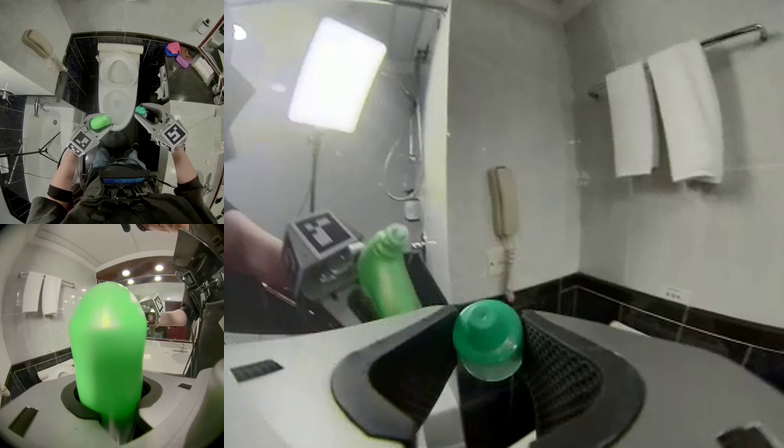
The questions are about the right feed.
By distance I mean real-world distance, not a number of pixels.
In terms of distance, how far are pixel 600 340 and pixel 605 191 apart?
2.585 ft

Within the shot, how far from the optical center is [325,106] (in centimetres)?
55.9

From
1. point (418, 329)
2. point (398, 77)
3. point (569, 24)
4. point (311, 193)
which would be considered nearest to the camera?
point (418, 329)

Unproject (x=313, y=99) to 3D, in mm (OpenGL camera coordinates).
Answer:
(-700, 443, -509)

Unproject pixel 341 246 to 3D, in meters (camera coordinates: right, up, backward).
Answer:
(-0.188, -0.030, -0.205)

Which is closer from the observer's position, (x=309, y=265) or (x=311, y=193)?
(x=309, y=265)

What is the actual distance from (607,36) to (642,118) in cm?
44.0

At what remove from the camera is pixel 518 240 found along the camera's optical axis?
28.43 inches

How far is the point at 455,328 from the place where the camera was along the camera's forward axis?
9.9cm

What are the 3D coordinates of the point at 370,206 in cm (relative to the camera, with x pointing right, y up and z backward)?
(-71.0, 8.4, -98.4)

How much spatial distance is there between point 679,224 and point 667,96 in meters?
0.369

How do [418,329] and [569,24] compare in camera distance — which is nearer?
[418,329]

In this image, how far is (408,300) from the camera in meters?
0.187

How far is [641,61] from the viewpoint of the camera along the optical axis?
470mm

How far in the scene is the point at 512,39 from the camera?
0.631 meters

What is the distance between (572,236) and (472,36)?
0.858 metres

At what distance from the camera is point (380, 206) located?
100.6 cm

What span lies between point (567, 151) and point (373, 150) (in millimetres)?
962

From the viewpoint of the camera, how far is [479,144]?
2.014ft

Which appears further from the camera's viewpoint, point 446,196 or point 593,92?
point 593,92

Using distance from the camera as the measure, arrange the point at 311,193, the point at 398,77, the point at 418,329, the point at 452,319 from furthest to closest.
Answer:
the point at 398,77 → the point at 311,193 → the point at 452,319 → the point at 418,329

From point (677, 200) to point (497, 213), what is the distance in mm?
554

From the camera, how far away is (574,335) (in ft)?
0.255
